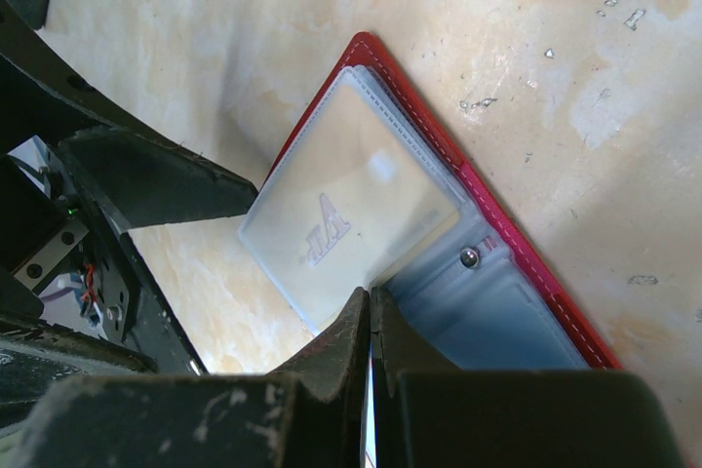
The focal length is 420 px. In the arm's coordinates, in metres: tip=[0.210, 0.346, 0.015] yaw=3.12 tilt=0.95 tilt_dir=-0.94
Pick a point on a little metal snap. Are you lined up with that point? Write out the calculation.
Little metal snap: at (469, 257)
Where the gripper would land if lowered straight down: (385, 290)
Offset right in the image ~ 0.037 m
Offset up in the image ~ 0.019 m
Image right, in the arm's axes = (cos(yaw), sin(yaw)) = (cos(3.12), sin(3.12)) = (-1.000, 0.022)
Image up, in the arm's axes = (-sin(yaw), cos(yaw)) = (-0.022, -1.000)
Move = offset right * image right + offset up * image up = 0.037 * (-1.000, 0.022) + 0.019 * (-0.022, -1.000) = (-0.037, -0.018) m
Target = tip + move = (0.210, 0.346) + (-0.037, -0.018) = (0.173, 0.328) m
Distance to move = sqrt((-0.037)**2 + (-0.018)**2) = 0.041 m
Lined up (within 0.02 m)? 0.041 >= 0.02, so no
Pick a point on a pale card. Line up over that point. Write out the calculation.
Pale card: at (347, 220)
Where the gripper would land if lowered straight down: (385, 290)
Offset right in the image ~ -0.007 m
Offset up in the image ~ 0.026 m
Image right, in the arm's axes = (cos(yaw), sin(yaw)) = (cos(3.12), sin(3.12)) = (-1.000, 0.022)
Image up, in the arm's axes = (-sin(yaw), cos(yaw)) = (-0.022, -1.000)
Move = offset right * image right + offset up * image up = -0.007 * (-1.000, 0.022) + 0.026 * (-0.022, -1.000) = (0.006, -0.026) m
Target = tip + move = (0.210, 0.346) + (0.006, -0.026) = (0.216, 0.320) m
Distance to move = sqrt(0.006**2 + (-0.026)**2) = 0.027 m
Lined up to begin with (within 0.02 m)? 0.027 >= 0.02, so no
